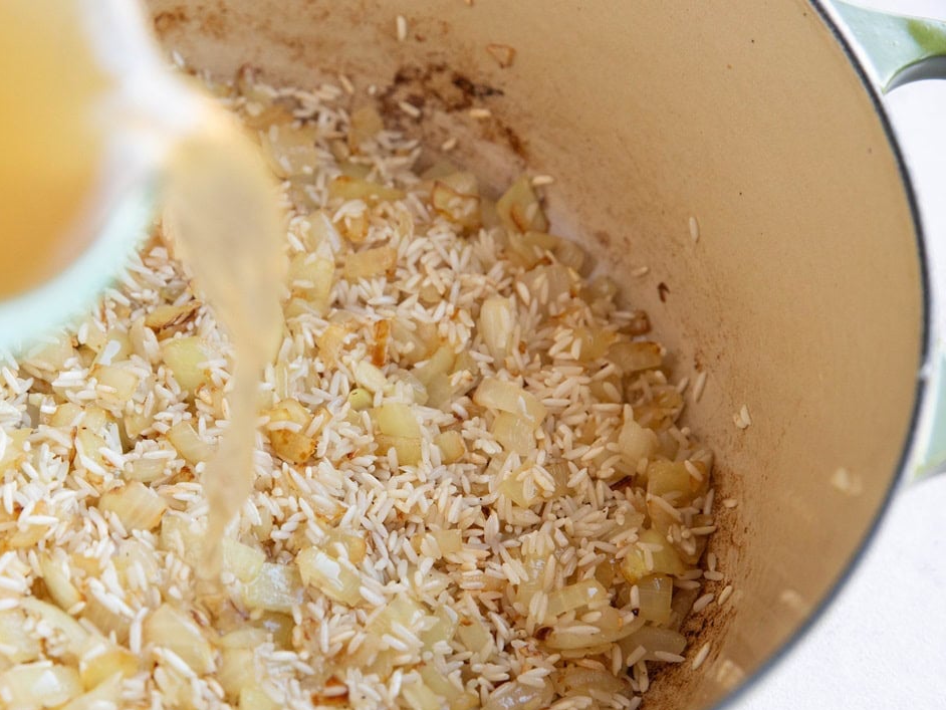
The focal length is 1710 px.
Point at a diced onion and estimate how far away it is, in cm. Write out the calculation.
Pixel: (510, 400)
Edges: (477, 386), (544, 415)
Size in the image = sqrt((544 - 477)^2 + (415 - 386)^2) = 73 px
Physical size ≈ 1.5 cm
Depth = focal length * physical size / size in the image = 1710 * 1.5 / 73 = 35.1 cm
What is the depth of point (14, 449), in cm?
33.2
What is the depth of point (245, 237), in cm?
29.1
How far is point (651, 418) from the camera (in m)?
0.354
